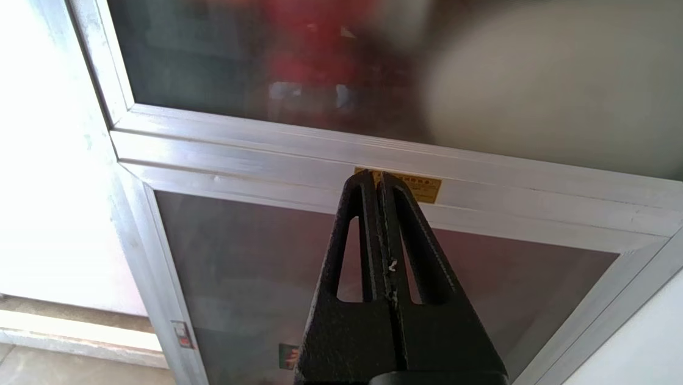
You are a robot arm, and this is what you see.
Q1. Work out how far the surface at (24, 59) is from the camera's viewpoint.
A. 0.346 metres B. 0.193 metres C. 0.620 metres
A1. C

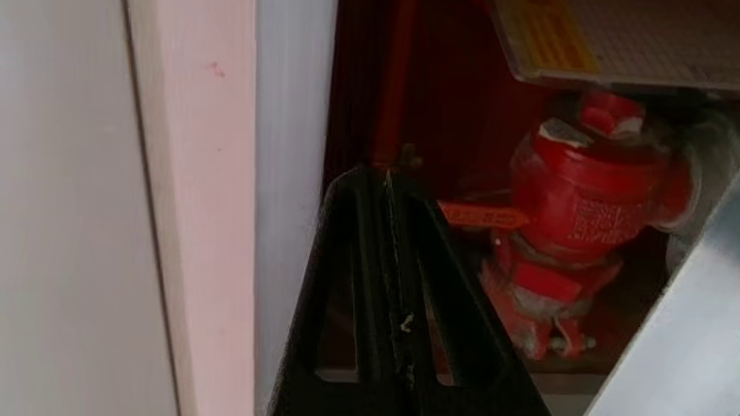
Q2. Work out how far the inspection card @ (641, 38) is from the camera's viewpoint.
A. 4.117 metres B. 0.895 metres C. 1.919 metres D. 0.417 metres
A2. D

